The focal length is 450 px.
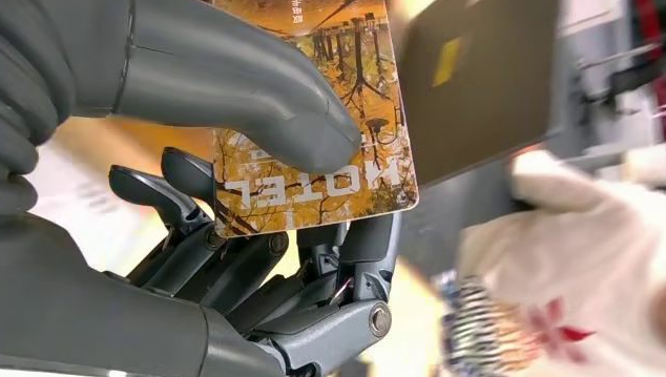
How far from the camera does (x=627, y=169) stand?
2.57 meters

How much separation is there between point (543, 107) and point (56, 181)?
34.5 cm

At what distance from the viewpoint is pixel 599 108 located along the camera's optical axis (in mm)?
4424

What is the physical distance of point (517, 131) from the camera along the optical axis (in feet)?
1.19

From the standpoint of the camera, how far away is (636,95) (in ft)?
14.02

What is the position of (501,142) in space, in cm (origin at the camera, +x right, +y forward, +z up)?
(14.0, 37.4, 3.8)

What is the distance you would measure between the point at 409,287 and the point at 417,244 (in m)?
0.06

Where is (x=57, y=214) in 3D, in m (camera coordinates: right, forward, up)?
(-0.165, 0.275, -0.016)

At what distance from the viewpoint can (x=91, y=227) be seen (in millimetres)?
288

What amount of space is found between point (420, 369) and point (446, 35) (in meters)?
0.43

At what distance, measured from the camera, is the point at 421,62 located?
0.59m

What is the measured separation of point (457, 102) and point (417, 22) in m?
0.26

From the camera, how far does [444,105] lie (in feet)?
1.58

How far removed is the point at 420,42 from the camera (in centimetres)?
62.3

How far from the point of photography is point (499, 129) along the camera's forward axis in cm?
38.4

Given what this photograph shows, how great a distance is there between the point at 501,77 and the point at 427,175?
11.4cm

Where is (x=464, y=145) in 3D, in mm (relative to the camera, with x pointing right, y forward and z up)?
(121, 415, 39)

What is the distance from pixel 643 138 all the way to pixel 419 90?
4643 mm
